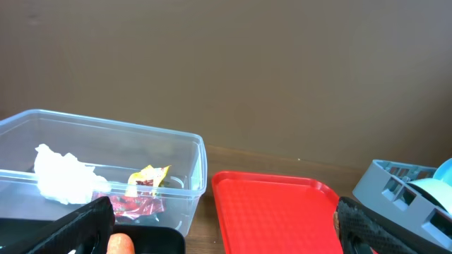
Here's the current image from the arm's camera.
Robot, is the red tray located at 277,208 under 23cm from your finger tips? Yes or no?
no
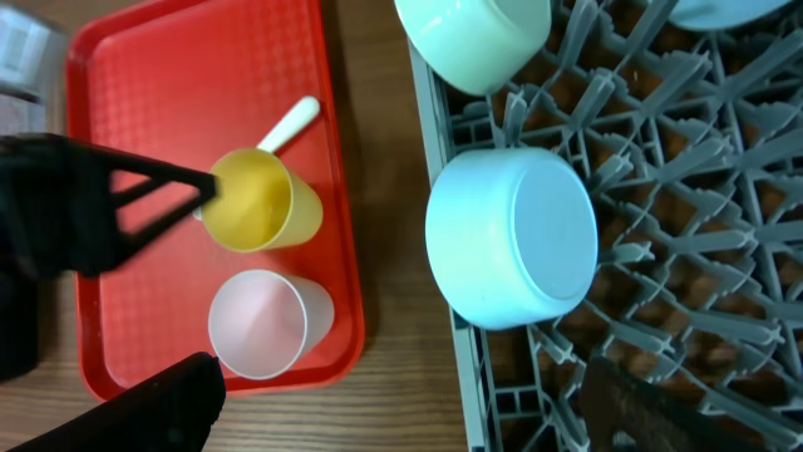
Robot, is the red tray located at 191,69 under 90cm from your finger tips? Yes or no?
yes
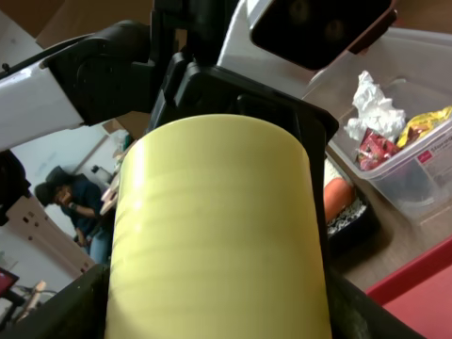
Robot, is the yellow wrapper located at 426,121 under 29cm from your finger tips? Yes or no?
no
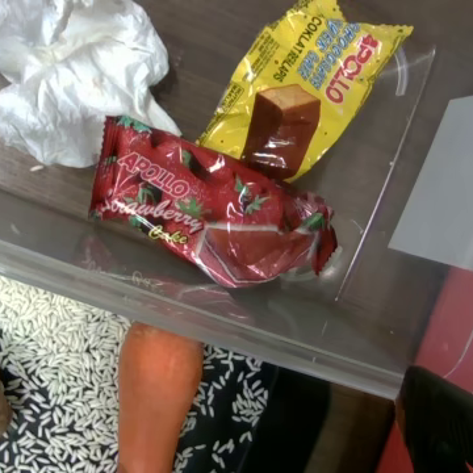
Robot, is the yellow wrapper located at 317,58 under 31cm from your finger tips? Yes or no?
yes
